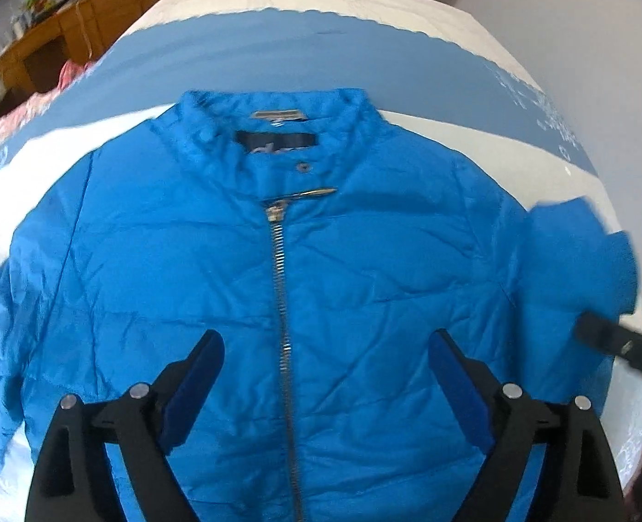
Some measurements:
### Which sits closer to the camera, the bed cover at 462,110 or the bright blue zipped jacket at 280,279, in this frame?
the bright blue zipped jacket

### Which is closer to where the photo was taken from, pixel 250,120 or pixel 167,55?
pixel 250,120

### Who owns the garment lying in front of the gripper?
The photo can't tell me who owns it.

### If you stretched a string from the bright blue zipped jacket at 280,279 straight to the bed cover at 462,110, how long would it be? [cm] A rough figure will do. Don't use digits.
thirty-three centimetres

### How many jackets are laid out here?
There is one jacket.

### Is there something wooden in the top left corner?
Yes, there is.

### the depth at pixel 413,261? [cm] A rough figure will do. Don't use digits.
eighteen centimetres

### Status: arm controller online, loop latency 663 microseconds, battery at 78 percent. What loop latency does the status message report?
663 microseconds.

